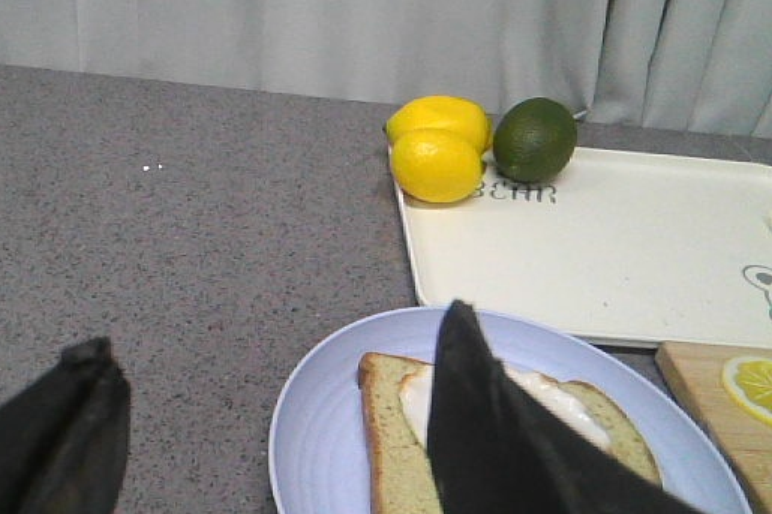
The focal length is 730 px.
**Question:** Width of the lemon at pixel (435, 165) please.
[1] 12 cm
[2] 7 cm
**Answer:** [2] 7 cm

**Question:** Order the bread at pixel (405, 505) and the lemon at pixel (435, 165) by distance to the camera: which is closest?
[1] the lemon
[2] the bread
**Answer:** [2] the bread

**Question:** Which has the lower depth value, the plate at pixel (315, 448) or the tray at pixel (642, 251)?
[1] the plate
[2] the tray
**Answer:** [1] the plate

